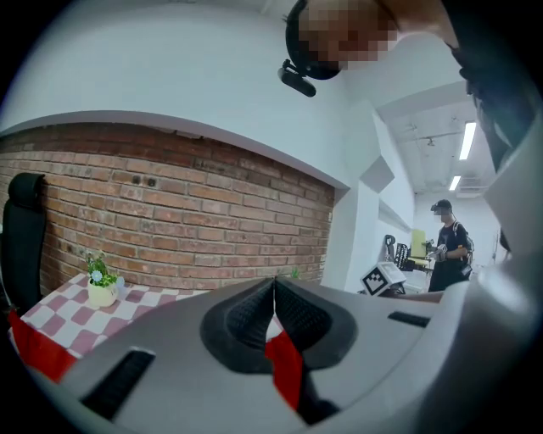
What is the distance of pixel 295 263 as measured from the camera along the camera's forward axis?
2.473ft

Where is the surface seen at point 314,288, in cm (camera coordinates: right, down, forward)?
(3.0, 5.3, 8.3)

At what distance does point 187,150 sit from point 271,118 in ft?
1.280

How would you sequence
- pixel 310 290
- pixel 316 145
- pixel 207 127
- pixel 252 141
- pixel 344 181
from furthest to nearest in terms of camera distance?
pixel 344 181, pixel 316 145, pixel 252 141, pixel 207 127, pixel 310 290

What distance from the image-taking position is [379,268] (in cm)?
23.7

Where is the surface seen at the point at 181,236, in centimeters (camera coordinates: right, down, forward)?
(-37.4, 8.6, 46.0)

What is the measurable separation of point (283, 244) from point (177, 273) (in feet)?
1.779

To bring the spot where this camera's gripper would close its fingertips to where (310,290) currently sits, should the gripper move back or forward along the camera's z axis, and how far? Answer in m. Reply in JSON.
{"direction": "back", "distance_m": 0.030}

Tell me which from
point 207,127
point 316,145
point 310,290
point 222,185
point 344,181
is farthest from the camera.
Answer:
point 344,181

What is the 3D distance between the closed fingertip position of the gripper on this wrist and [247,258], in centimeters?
53.5

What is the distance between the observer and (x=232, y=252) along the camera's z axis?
56.9 cm

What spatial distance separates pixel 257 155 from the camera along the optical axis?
0.608m

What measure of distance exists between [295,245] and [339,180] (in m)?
0.489

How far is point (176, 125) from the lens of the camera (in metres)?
0.350

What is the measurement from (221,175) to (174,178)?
19.8 cm

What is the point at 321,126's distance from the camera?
64.8 cm

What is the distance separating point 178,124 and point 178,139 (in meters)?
0.098

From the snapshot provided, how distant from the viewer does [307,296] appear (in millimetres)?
73

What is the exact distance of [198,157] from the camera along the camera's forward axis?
0.476 m

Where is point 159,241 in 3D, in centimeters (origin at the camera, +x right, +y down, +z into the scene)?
(-45.8, 10.2, 41.5)

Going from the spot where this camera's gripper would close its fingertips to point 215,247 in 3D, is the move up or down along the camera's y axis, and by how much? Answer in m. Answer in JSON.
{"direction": "down", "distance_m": 0.084}

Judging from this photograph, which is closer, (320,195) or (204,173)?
(204,173)

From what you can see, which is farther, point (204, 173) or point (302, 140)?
point (302, 140)

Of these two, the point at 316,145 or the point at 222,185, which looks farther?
the point at 316,145

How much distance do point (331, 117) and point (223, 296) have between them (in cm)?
105.1

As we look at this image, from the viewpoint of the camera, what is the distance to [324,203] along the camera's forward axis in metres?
0.861

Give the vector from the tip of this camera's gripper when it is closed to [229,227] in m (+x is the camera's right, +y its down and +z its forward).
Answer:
(-0.203, -0.001, 0.450)
